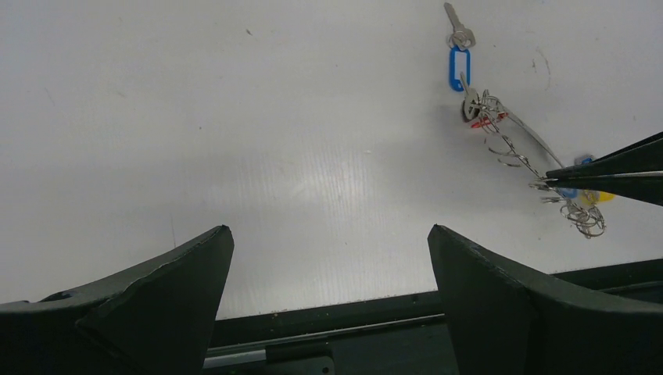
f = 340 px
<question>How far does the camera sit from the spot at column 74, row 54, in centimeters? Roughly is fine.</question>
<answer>approx. 30 cm</answer>
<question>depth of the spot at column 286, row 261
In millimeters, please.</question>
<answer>approx. 337 mm</answer>
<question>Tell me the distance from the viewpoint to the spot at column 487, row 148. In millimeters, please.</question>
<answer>approx. 364 mm</answer>
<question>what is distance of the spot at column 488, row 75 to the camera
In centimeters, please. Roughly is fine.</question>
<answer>approx. 36 cm</answer>
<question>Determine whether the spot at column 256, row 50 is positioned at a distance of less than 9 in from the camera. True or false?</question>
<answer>false</answer>
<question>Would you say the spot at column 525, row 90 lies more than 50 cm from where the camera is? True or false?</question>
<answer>false</answer>
